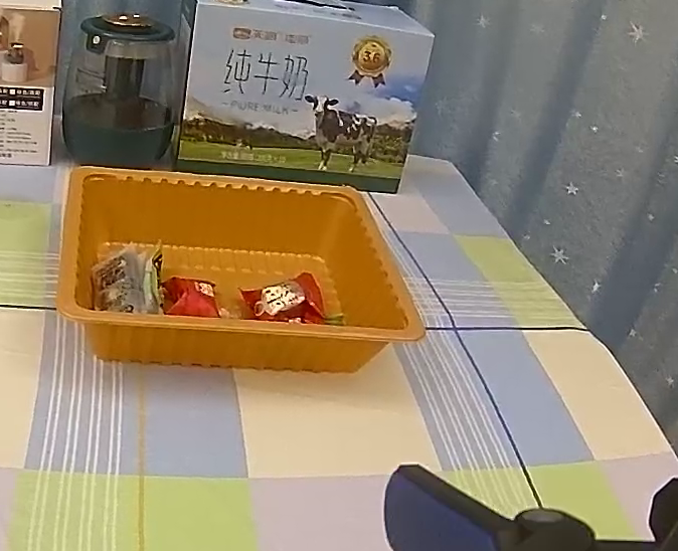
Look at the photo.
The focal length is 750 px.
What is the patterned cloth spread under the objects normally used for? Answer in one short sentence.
It is used to cover and protect a table.
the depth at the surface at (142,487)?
That's 45.9 cm.
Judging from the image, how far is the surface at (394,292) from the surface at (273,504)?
About 21.2 cm.
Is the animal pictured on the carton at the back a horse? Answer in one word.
No
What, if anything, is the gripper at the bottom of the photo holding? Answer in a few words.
Nothing
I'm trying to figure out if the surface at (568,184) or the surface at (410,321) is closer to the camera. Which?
That would be the surface at (410,321).
